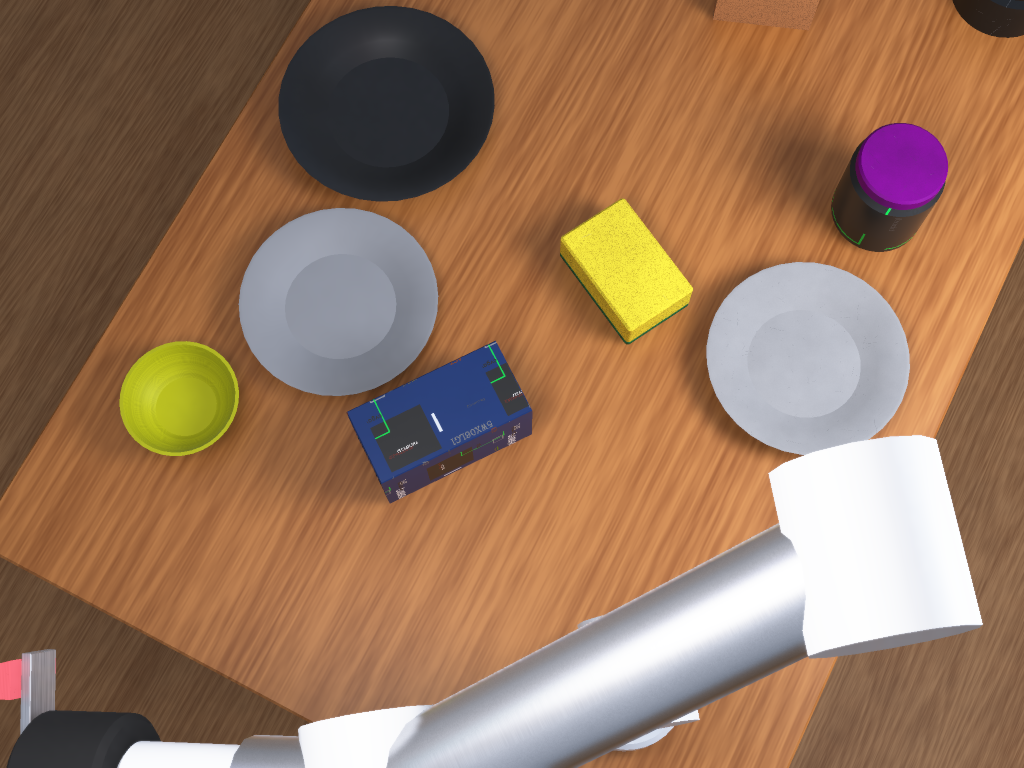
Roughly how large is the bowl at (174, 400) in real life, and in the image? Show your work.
True size ~ 9.9 cm
Edge pixels: (125, 425), (233, 371)
Size in pixels = sqrt((233 - 125)**2 + (425 - 371)**2) = 121 px
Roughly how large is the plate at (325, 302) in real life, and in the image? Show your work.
True size ~ 16.9 cm
Edge pixels: (239, 302), (437, 302)
Size in pixels = 437 - 239 = 198 px
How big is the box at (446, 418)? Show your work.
True size ~ 13.2 cm
Edge pixels: (368, 457), (518, 384)
Size in pixels = sqrt((518 - 368)**2 + (457 - 384)**2) = 167 px
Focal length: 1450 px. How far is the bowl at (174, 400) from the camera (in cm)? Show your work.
Depth = focal length * true size / size in pixels = 1450 * 9.9 / 121 = 118.6 cm
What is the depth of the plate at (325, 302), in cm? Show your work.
Depth = focal length * true size / size in pixels = 1450 * 16.9 / 198 = 123.8 cm
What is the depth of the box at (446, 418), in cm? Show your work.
Depth = focal length * true size / size in pixels = 1450 * 13.2 / 167 = 114.6 cm
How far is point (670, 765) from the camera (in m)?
1.147
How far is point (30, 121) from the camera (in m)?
2.095
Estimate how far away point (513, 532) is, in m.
1.201
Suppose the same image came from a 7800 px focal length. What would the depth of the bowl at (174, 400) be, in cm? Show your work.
Depth = focal length * true size / size in pixels = 7800 * 9.9 / 121 = 638.2 cm
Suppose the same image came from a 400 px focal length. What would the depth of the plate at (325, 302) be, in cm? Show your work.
Depth = focal length * true size / size in pixels = 400 * 16.9 / 198 = 34.1 cm
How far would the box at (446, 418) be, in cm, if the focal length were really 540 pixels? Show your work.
Depth = focal length * true size / size in pixels = 540 * 13.2 / 167 = 42.7 cm
